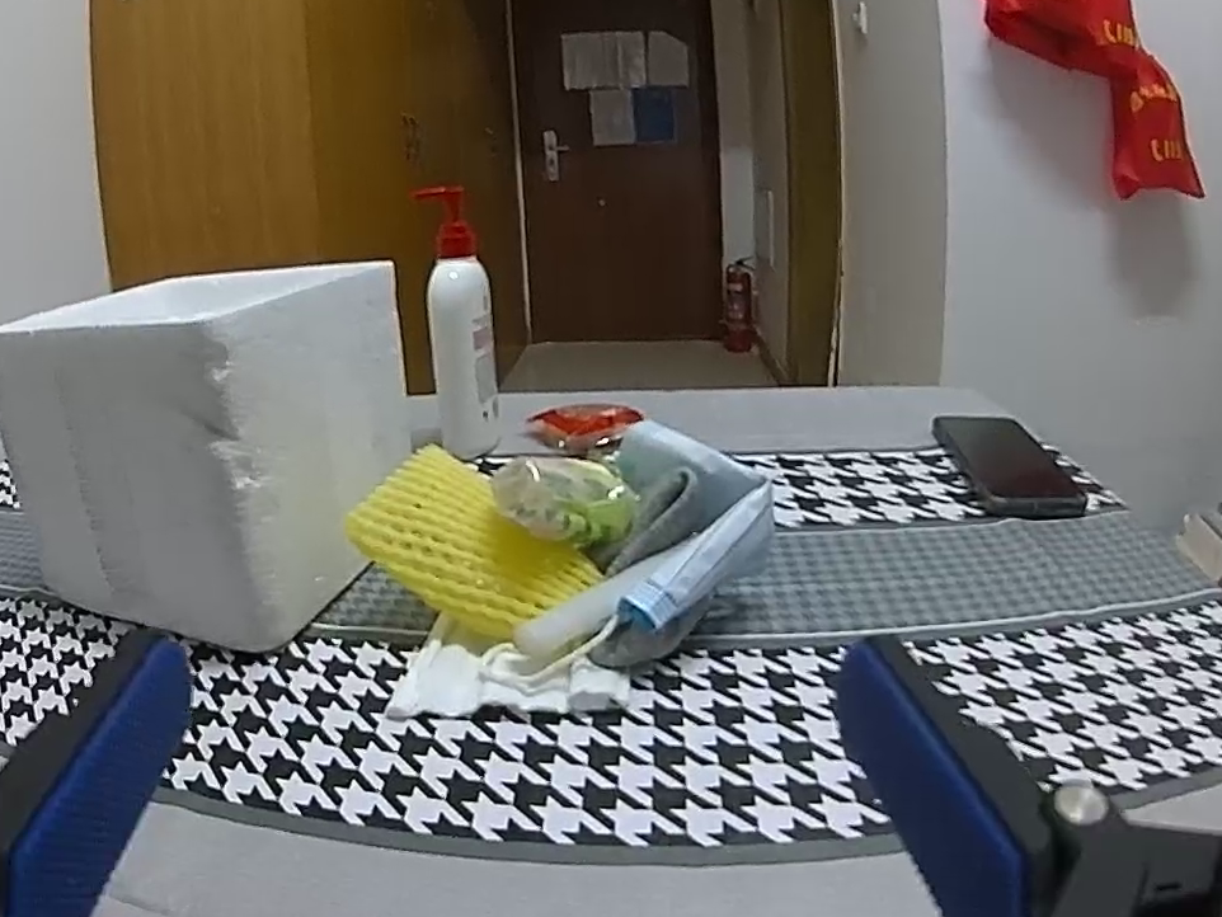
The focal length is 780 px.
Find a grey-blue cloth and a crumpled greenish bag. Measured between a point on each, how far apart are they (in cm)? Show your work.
Grey-blue cloth: at (684, 481), depth ≈ 35.7 cm
Crumpled greenish bag: at (563, 501), depth ≈ 33.7 cm
Difference across the image ≈ 5.8 cm
Depth difference = 35.7 − 33.7 = 2.0 cm
Total distance = √(difference across the image² + depth difference²) = √(5.8² + 2.0²) = 6.1 cm
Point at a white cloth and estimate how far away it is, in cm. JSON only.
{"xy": [499, 681], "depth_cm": 30.9}
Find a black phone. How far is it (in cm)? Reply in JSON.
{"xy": [1007, 465], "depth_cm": 45.3}
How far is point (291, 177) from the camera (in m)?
1.573
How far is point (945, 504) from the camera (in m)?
0.441
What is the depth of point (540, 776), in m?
0.264
